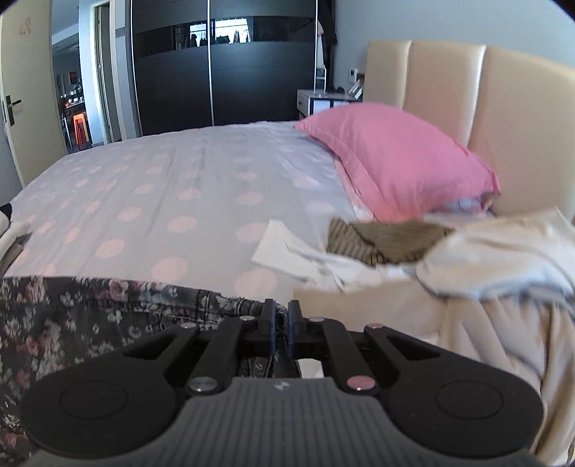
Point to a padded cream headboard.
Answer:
(503, 108)

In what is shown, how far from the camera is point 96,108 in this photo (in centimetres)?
268.3

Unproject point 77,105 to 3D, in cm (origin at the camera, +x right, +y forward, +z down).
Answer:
(-299.8, 268.3, -200.6)

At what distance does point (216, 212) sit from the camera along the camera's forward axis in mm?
635

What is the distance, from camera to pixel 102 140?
2972 mm

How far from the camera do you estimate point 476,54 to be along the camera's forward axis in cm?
53.9

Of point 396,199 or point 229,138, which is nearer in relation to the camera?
point 396,199

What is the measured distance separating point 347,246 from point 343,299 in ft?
0.451

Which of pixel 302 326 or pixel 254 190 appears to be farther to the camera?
pixel 254 190

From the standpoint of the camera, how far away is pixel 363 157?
726 millimetres

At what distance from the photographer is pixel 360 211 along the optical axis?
642 mm

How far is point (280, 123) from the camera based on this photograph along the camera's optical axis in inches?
53.86

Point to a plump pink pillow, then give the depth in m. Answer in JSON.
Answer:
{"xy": [392, 157], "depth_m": 0.665}

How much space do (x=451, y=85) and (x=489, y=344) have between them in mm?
935

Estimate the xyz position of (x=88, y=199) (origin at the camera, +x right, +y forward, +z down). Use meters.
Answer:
(-0.635, 0.708, -0.141)

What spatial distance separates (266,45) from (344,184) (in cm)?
186.0

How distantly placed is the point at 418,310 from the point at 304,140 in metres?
0.969

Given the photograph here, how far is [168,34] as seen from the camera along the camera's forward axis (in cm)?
164.1

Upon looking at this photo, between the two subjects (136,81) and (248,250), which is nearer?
(248,250)
